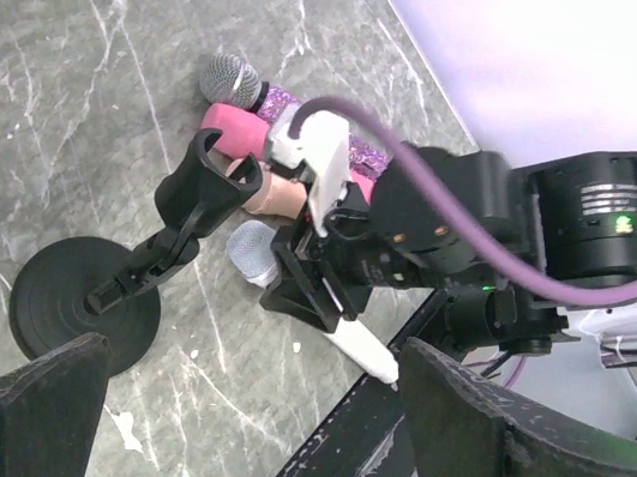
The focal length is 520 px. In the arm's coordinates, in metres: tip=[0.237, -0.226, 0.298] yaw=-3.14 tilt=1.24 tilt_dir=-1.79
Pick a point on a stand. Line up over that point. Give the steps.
Stand: at (162, 245)
Going straight down, the gripper lands at: (60, 397)
Error right in the image ~ 0.005 m
Error up in the image ~ 0.063 m
Image right, in the arm's axes = (cos(yaw), sin(yaw)) = (cos(-3.14), sin(-3.14)) = (-1.000, -0.002)
Image up, in the arm's axes = (-sin(yaw), cos(yaw)) = (0.002, -1.000)
Move = error right * image right + error up * image up = 0.005 * (-1.000, -0.002) + 0.063 * (0.002, -1.000) = (-0.005, -0.063) m
Target = tip + move = (0.237, -0.226) + (-0.005, -0.063) = (0.232, -0.289) m
Distance to move = sqrt((-0.005)**2 + (-0.063)**2) = 0.063 m
Lined up before moving (within 0.02 m)? 0.063 >= 0.02, so no
